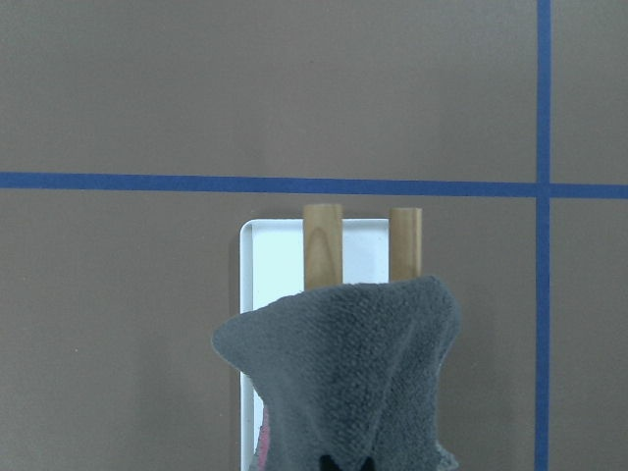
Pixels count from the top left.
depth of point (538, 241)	31.9 cm
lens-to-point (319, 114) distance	30.3 cm
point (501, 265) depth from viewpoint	31.7 cm
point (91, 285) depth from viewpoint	28.8 cm
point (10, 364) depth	28.3 cm
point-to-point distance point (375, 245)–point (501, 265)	9.1 cm
